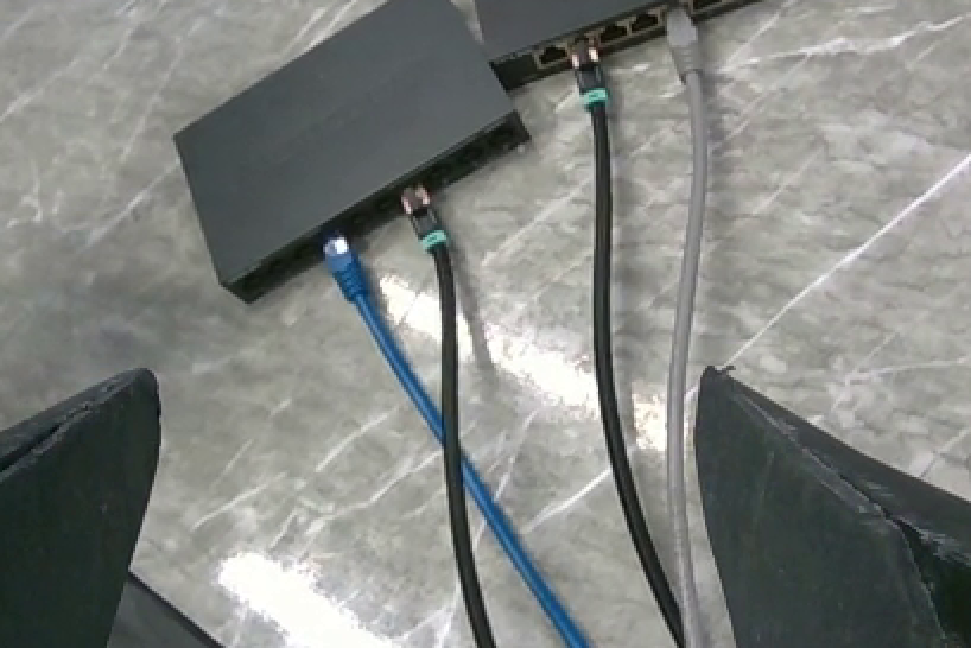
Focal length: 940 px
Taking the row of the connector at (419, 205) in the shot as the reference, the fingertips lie below it.
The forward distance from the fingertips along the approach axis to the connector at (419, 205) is 8 in.
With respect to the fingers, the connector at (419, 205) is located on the left.
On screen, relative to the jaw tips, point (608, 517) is lower.
